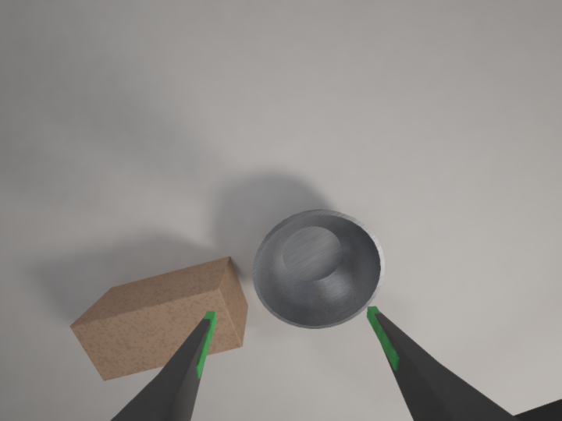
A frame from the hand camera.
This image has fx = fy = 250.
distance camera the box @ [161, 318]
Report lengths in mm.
180 millimetres
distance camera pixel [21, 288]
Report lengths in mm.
225 millimetres
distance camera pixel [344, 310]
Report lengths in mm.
207 millimetres
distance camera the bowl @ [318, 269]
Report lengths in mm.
224 millimetres
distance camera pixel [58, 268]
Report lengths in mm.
221 millimetres
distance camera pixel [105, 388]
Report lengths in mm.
260 millimetres
